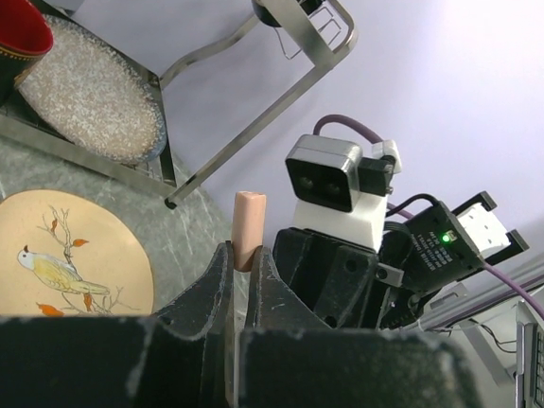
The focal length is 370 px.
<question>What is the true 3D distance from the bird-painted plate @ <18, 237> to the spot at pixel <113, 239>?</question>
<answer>Roughly 114 millimeters.</answer>
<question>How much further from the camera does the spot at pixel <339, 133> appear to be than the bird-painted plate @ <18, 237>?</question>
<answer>By about 379 millimeters.</answer>
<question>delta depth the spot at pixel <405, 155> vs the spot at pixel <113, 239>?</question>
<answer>Roughly 268 millimeters.</answer>
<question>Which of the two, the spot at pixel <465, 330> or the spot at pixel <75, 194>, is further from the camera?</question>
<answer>the spot at pixel <465, 330></answer>
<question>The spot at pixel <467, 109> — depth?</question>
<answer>It's 696 millimeters away.</answer>
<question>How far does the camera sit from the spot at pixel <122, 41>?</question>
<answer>It's 801 millimeters away.</answer>
